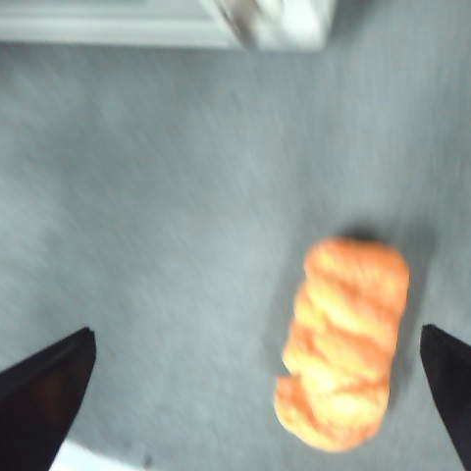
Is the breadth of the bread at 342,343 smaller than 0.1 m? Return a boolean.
true

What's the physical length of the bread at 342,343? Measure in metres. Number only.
0.112

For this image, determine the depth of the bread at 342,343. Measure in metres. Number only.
0.227

